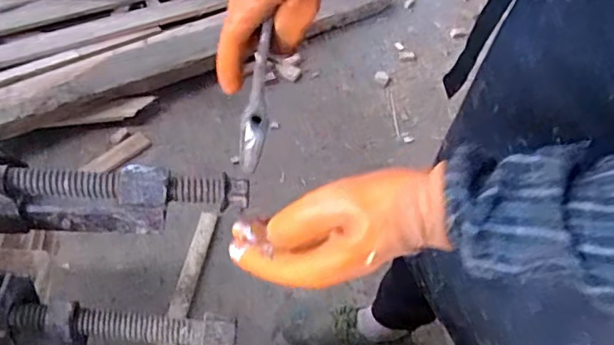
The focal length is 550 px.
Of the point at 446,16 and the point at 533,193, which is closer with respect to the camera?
the point at 533,193

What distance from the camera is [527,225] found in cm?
33.4

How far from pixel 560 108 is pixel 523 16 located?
3.65 inches

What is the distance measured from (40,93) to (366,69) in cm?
87.8

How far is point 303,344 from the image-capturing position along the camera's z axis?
103.9 cm

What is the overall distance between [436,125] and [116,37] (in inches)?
34.98

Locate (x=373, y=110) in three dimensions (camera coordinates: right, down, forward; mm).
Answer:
(167, -165, 1474)

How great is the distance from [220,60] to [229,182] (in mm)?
109

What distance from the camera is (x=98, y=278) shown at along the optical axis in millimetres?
1040

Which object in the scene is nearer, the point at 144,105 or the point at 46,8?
the point at 144,105

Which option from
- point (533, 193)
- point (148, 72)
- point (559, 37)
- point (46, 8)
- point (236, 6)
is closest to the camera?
point (533, 193)

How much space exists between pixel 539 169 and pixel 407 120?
112.7 cm

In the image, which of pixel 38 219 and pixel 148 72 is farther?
pixel 148 72

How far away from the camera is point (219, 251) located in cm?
112.8

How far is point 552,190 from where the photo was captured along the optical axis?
0.331 m

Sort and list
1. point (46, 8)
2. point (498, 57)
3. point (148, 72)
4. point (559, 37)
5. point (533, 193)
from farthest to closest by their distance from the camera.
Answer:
point (46, 8) → point (148, 72) → point (498, 57) → point (559, 37) → point (533, 193)

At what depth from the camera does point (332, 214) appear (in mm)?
377

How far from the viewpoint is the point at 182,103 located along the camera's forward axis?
139.7 centimetres

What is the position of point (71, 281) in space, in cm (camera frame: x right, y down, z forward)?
(-45.2, 20.7, 101.2)

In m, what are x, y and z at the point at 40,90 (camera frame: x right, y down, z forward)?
(-0.644, -0.198, 1.239)

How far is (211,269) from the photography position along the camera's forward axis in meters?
1.109

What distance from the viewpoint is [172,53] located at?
4.516 ft
